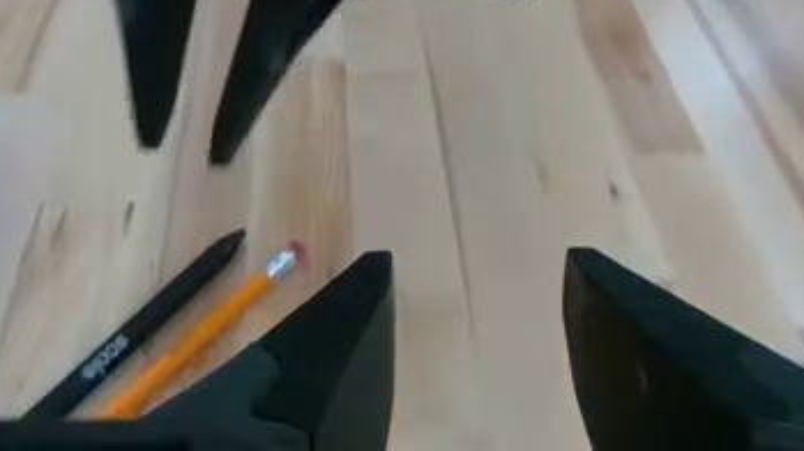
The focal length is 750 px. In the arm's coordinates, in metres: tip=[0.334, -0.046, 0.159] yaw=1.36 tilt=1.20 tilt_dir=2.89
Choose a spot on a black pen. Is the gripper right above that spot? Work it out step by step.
Black pen: pixel (95, 369)
Spot straight below the gripper: below the image
Offset right in the image ~ -0.108 m
Offset up in the image ~ 0.074 m
Image right, in the arm's axes = (cos(yaw), sin(yaw)) = (cos(1.36), sin(1.36)) = (0.209, 0.978)
Image up, in the arm's axes = (-sin(yaw), cos(yaw)) = (-0.978, 0.209)
Move = offset right * image right + offset up * image up = -0.108 * (0.209, 0.978) + 0.074 * (-0.978, 0.209) = (-0.095, -0.090) m
New position = tip + move = (0.334, -0.046) + (-0.095, -0.090) = (0.239, -0.136) m
Distance to move = sqrt((-0.095)**2 + (-0.090)**2) = 0.131 m
Lined up (within 0.02 m)? 0.131 >= 0.02, so no
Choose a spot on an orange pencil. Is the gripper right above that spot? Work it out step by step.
Orange pencil: pixel (226, 311)
Spot straight below the gripper: below the image
Offset right in the image ~ -0.068 m
Offset up in the image ~ 0.102 m
Image right, in the arm's axes = (cos(yaw), sin(yaw)) = (cos(1.36), sin(1.36)) = (0.209, 0.978)
Image up, in the arm's axes = (-sin(yaw), cos(yaw)) = (-0.978, 0.209)
Move = offset right * image right + offset up * image up = -0.068 * (0.209, 0.978) + 0.102 * (-0.978, 0.209) = (-0.114, -0.045) m
New position = tip + move = (0.334, -0.046) + (-0.114, -0.045) = (0.220, -0.091) m
Distance to move = sqrt((-0.114)**2 + (-0.045)**2) = 0.123 m
Lined up (within 0.02 m)? 0.123 >= 0.02, so no
